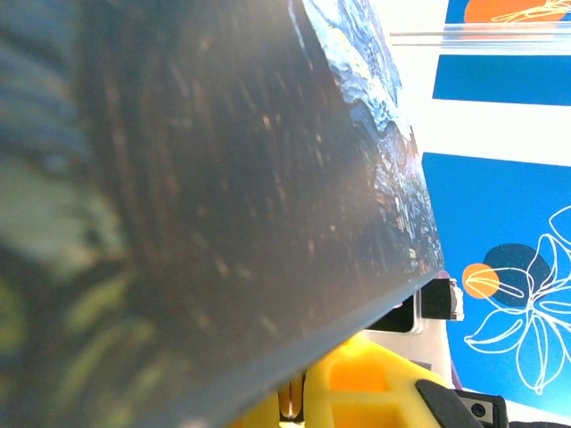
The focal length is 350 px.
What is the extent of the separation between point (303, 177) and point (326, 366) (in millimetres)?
38

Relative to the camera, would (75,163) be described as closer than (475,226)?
Yes

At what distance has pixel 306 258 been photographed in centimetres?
6.3

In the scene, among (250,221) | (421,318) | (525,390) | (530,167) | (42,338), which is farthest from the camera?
(530,167)

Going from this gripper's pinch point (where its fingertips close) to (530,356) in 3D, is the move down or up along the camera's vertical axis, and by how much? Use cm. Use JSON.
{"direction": "down", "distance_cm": 20.7}

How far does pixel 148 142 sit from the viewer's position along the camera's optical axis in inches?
1.65

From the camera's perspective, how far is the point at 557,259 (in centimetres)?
60.1

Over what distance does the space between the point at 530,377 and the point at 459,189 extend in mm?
342

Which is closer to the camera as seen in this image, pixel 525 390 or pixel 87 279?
pixel 87 279

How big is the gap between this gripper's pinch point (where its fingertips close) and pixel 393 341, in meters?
0.128

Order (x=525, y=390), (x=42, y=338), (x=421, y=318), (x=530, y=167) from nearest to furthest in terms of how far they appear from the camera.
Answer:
(x=42, y=338), (x=421, y=318), (x=525, y=390), (x=530, y=167)

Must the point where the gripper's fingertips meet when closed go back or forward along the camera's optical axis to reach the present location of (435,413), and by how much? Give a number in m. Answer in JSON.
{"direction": "back", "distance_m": 0.040}

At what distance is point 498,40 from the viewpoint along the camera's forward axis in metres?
0.673

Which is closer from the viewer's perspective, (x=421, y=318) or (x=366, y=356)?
(x=366, y=356)

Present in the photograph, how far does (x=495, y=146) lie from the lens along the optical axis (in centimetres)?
66.2

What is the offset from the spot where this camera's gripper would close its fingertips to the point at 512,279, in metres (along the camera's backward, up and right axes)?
(-0.523, -0.082, 0.400)

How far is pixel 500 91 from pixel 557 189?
0.698 feet

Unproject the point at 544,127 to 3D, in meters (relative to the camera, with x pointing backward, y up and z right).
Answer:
(-0.642, 0.158, 0.479)

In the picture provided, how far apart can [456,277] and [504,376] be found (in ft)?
0.587

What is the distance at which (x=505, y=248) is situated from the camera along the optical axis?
24.72 inches

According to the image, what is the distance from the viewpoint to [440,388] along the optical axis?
0.061 meters

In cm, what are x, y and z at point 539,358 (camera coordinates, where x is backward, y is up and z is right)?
(-58.4, -24.5, 42.6)

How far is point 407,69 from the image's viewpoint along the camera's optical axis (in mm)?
736

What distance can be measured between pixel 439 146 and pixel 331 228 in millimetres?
700

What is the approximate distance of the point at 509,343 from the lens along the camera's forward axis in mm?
600

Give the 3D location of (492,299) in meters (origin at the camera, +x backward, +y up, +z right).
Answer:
(-0.620, -0.153, 0.369)
